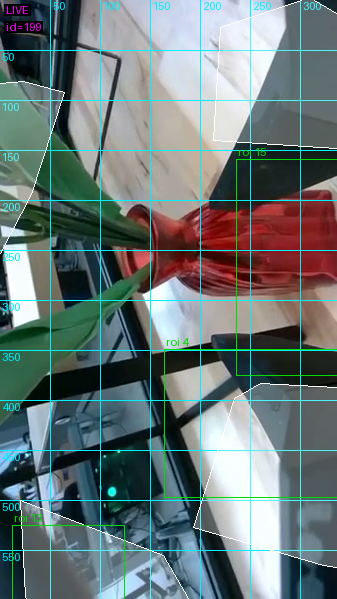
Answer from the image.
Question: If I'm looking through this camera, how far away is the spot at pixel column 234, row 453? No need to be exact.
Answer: The picture puts the spot at pixel column 234, row 453 at a depth of 26 centimeters.

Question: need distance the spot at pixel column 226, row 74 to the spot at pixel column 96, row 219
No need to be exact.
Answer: The spot at pixel column 226, row 74 and the spot at pixel column 96, row 219 are 19 centimeters apart.

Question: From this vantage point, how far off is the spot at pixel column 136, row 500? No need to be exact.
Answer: The camera sees the spot at pixel column 136, row 500 at a depth of 236 centimeters.

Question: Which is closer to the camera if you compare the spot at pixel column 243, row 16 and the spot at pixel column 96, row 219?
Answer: Weighing the spot at pixel column 243, row 16 against the spot at pixel column 96, row 219 for camera distance, the nearer is the spot at pixel column 96, row 219.

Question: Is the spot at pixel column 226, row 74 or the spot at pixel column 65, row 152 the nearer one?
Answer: Between the spot at pixel column 226, row 74 and the spot at pixel column 65, row 152, the one that comes first in depth is the spot at pixel column 65, row 152.

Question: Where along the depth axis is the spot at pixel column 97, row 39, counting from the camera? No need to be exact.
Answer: The spot at pixel column 97, row 39 lies at roughly 43 centimeters from the camera.

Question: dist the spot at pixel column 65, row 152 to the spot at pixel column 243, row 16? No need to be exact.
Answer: As the crow flies, the spot at pixel column 65, row 152 to the spot at pixel column 243, row 16 is 20 centimeters.

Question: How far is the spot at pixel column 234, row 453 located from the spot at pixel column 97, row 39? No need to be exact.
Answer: The vector from the spot at pixel column 234, row 453 to the spot at pixel column 97, row 39 has a length of 56 centimeters.

